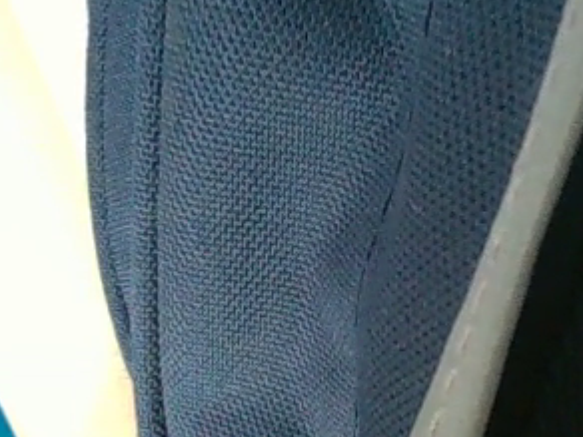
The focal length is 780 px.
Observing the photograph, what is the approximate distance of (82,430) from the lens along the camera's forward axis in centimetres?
71.3

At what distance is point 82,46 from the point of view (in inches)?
23.17

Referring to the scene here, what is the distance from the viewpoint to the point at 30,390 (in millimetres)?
700

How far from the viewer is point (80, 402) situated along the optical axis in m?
0.717

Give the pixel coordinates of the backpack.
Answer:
(256,224)

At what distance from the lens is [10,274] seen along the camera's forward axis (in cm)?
70.9
